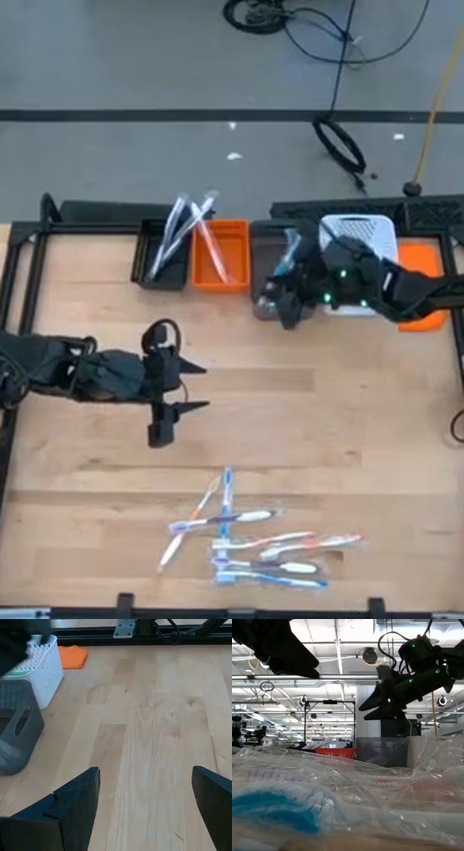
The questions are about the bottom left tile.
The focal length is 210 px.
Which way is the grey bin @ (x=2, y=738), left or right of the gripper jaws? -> Left.
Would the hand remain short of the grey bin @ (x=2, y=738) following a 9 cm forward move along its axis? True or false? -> True.
